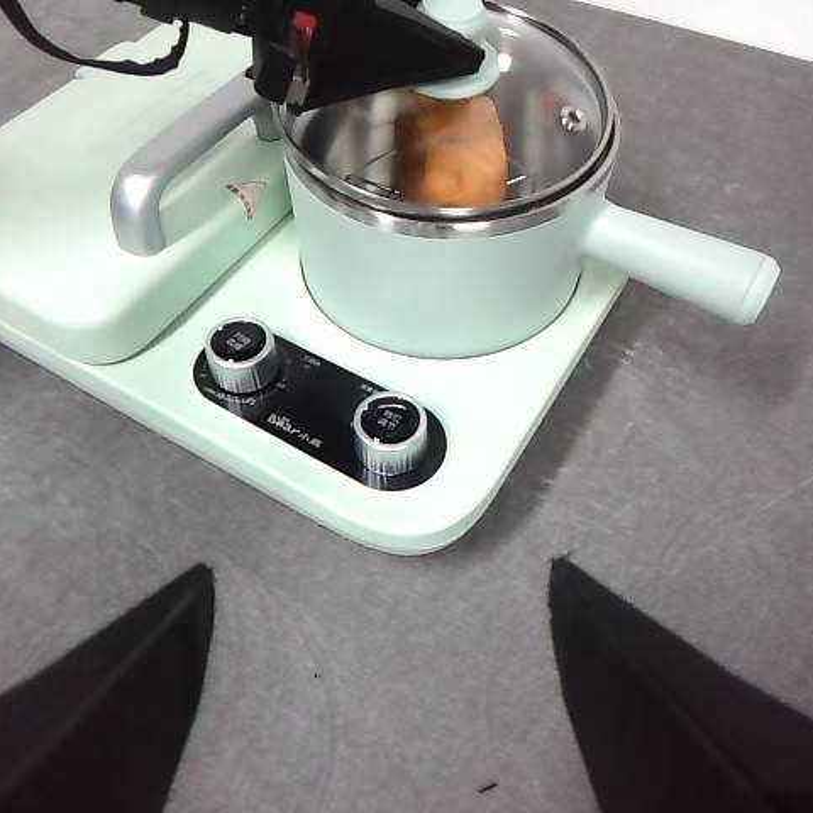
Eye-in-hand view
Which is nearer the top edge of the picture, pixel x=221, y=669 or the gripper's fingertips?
the gripper's fingertips
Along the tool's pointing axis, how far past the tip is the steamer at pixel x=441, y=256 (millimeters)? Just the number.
222
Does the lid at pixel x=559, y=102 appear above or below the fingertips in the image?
above
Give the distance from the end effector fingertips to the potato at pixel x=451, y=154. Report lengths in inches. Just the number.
10.6
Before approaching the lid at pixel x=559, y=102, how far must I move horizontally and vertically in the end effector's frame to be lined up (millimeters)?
right: 86; up: 74
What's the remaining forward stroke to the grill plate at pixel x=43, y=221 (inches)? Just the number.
11.8
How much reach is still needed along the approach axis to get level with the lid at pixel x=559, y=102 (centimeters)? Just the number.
28.5
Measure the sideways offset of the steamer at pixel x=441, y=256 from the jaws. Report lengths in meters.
right: 0.027
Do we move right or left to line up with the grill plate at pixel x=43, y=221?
left
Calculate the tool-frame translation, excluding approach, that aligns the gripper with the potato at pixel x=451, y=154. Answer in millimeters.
right: 33; up: 52
